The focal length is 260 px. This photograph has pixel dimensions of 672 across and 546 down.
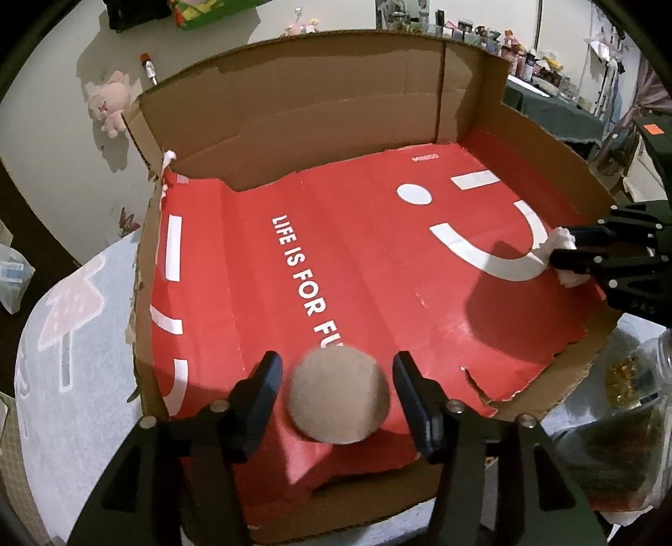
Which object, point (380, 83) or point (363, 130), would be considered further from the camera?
point (363, 130)

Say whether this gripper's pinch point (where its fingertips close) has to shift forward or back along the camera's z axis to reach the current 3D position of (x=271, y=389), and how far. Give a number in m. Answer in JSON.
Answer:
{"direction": "back", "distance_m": 0.031}

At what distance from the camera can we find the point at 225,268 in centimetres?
15.9

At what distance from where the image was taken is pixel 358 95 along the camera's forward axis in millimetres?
187

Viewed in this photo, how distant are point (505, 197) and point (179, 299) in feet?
0.98

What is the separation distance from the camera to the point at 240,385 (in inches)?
3.57

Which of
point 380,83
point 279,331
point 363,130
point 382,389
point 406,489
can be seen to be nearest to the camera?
point 406,489

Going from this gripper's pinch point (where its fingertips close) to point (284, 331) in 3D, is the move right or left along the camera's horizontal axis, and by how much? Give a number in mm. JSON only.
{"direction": "left", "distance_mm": 32}

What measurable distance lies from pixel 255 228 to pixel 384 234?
4.07 inches

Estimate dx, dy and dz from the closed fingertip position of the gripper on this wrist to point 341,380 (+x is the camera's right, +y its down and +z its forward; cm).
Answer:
(0.2, 1.0, -0.7)

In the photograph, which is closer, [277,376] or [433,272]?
[277,376]

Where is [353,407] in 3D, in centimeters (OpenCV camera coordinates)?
(0.8, 5.6, 11.7)

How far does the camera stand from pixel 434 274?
167 mm

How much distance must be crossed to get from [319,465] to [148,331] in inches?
4.18

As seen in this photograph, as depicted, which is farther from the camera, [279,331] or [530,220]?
[530,220]

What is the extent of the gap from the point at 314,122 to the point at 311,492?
0.27 meters

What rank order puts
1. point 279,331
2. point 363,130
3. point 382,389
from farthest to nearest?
point 363,130
point 279,331
point 382,389

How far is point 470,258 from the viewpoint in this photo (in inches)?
6.80

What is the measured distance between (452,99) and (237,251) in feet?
0.91

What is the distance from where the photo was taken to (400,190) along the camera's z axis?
215 millimetres

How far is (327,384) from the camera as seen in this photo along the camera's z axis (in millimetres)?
123

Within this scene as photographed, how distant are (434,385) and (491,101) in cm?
32.0

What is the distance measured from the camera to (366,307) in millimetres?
159

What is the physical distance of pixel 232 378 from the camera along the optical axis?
4.83 inches

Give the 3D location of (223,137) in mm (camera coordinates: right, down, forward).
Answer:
(-96, -131, 176)

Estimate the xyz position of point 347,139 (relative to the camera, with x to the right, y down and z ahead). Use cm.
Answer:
(1.1, -15.2, 22.5)

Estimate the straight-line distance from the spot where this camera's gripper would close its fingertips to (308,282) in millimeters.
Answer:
61
